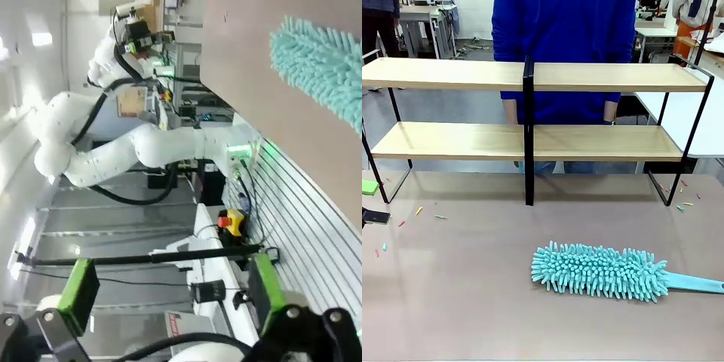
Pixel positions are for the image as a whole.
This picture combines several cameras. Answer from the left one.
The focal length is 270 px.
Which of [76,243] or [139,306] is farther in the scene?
[76,243]

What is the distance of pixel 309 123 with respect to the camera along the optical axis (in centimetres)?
40.2

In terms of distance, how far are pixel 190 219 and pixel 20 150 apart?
9.447ft

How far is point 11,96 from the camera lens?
2.958 metres

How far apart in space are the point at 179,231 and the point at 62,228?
1.860 m

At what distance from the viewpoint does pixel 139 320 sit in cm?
290.7

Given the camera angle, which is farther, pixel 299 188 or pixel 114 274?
pixel 114 274

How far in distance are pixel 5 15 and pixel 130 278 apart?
3.955 meters

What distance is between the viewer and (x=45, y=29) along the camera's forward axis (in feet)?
13.489

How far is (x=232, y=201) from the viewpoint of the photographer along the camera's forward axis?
3.632 ft

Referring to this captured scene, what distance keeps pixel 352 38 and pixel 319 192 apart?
14.98 inches

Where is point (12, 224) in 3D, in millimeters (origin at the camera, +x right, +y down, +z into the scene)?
(-2184, 560, 3037)

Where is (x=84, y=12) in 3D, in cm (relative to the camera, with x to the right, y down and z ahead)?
(-224.4, -402.2, 531.5)

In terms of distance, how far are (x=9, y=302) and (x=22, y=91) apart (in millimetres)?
2896

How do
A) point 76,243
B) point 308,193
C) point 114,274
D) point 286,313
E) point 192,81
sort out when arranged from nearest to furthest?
1. point 286,313
2. point 308,193
3. point 192,81
4. point 114,274
5. point 76,243

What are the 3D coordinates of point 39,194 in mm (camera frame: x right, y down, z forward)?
(-2323, 212, 4066)

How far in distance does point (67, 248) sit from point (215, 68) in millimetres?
3594

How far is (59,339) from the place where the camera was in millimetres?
76

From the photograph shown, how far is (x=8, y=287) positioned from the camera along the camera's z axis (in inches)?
105.23

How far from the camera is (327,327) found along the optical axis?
77mm

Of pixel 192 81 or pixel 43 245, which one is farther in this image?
pixel 43 245

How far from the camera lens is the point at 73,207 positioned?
172.14 inches

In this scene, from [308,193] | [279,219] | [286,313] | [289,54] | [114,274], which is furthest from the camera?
[114,274]
